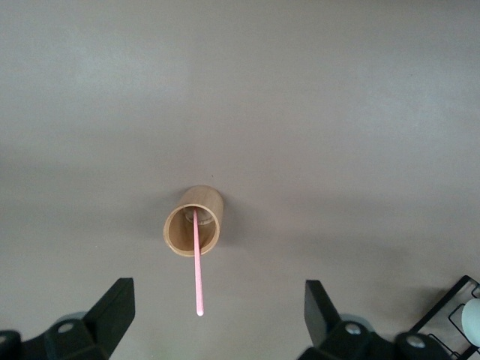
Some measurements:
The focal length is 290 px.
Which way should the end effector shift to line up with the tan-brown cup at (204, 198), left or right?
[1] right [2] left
2
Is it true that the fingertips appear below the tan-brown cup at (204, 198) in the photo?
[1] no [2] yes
2
